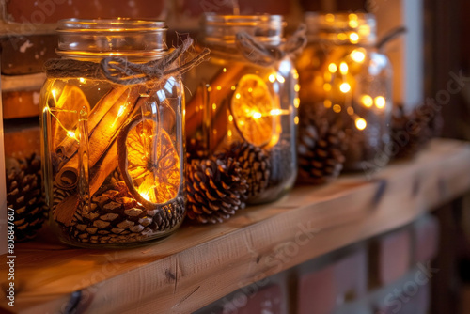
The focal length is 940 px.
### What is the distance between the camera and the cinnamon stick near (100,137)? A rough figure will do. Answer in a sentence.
In this image, the depth of the cinnamon stick near (100,137) is roughly 55 centimetres.

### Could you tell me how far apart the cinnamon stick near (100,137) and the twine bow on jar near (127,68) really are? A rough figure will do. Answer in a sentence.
Measured in 3D, the distance from the cinnamon stick near (100,137) to the twine bow on jar near (127,68) is 5 centimetres.

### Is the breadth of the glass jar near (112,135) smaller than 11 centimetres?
yes

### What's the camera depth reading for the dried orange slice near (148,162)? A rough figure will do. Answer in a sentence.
From the viewpoint of this photo, the dried orange slice near (148,162) is 56 centimetres away.

